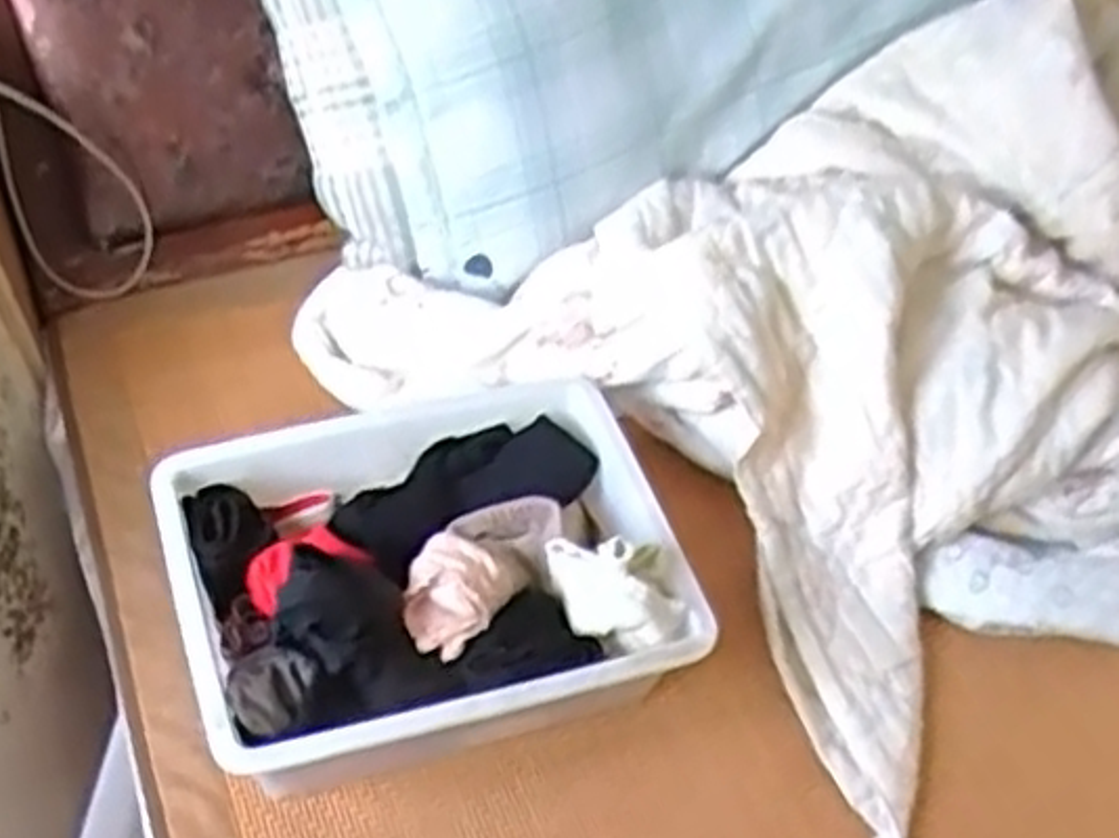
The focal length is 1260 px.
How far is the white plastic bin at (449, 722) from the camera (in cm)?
96.2
